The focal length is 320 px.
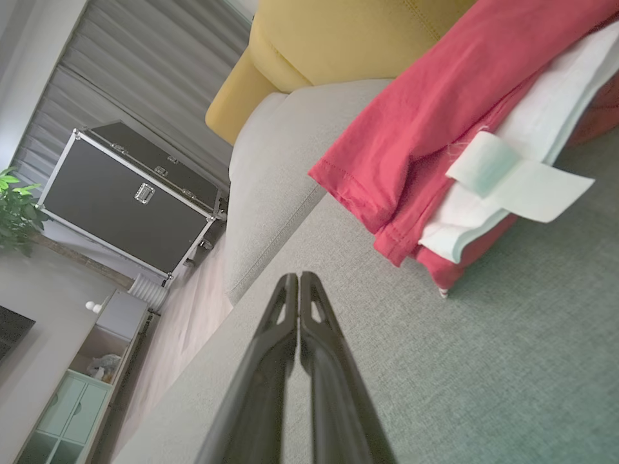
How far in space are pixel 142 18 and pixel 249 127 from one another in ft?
6.414

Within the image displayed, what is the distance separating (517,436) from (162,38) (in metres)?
3.829

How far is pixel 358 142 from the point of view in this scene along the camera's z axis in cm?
24.0

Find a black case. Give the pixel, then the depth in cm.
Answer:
(135, 194), 246.5 cm

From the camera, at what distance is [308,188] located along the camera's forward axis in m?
0.594

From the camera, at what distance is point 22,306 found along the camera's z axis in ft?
8.027

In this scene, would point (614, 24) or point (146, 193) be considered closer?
point (614, 24)

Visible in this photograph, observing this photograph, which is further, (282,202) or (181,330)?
(181,330)

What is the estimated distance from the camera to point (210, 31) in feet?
10.286

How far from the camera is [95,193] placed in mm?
2407

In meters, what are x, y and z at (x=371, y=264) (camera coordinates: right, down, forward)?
(0.046, 0.025, 0.238)

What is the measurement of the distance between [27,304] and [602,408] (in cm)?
349.8

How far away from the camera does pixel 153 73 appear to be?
10.368 feet

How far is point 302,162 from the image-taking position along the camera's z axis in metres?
0.643

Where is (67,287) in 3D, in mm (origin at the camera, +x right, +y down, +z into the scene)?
(-2348, 530, 2912)

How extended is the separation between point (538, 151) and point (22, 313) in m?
3.406

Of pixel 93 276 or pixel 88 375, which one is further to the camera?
pixel 93 276

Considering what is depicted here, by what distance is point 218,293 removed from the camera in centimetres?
188.7
